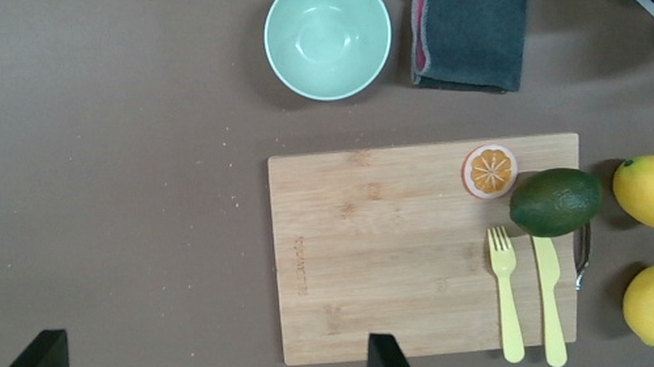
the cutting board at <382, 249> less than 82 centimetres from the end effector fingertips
yep

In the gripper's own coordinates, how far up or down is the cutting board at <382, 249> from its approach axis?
down by 8.0 centimetres

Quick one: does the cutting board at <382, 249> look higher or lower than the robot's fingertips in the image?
higher

